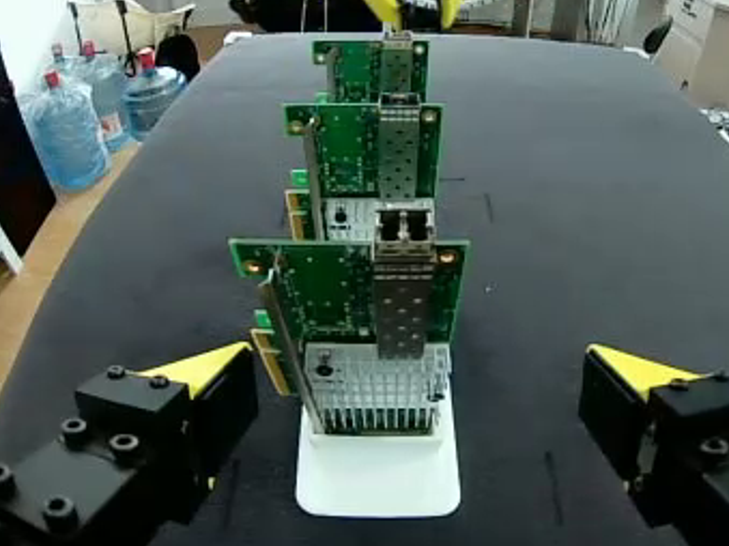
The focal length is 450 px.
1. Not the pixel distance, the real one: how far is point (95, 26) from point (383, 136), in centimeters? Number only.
216.8
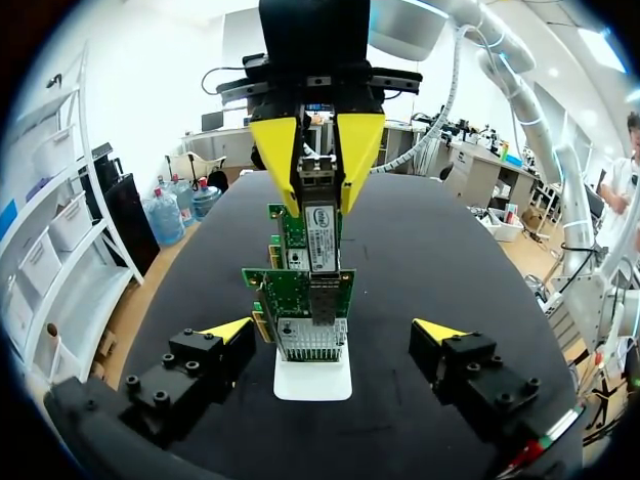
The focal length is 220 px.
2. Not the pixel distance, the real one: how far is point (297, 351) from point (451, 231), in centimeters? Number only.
41.4
